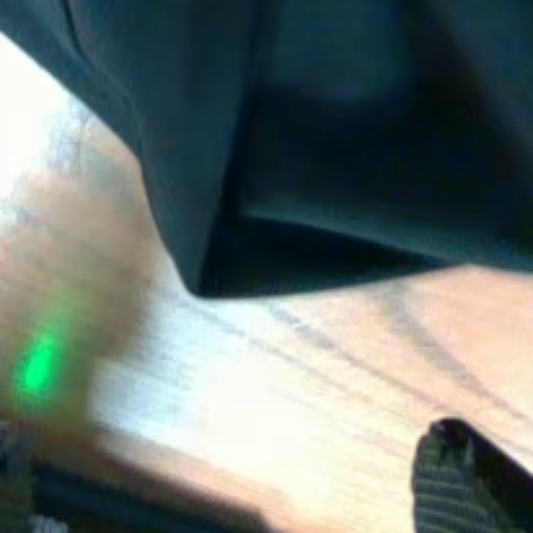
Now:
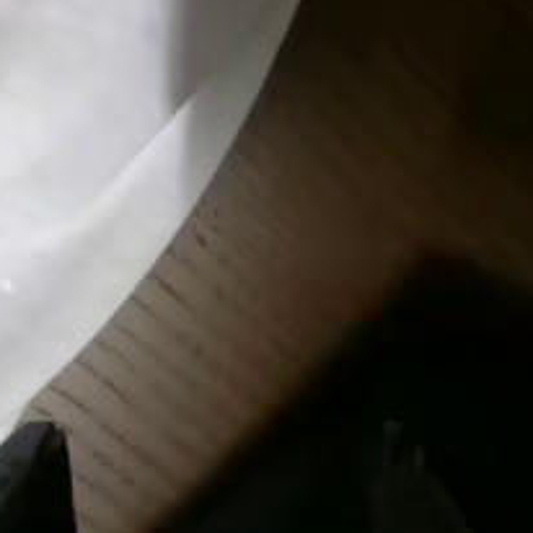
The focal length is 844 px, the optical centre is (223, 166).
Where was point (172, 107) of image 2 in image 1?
out of view
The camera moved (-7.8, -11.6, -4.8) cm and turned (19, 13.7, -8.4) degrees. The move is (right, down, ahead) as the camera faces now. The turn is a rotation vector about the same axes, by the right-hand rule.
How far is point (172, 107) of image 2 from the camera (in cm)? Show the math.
Same point in image 1: out of view, so can't triangulate
Depth by eye ≈ 12.7 cm
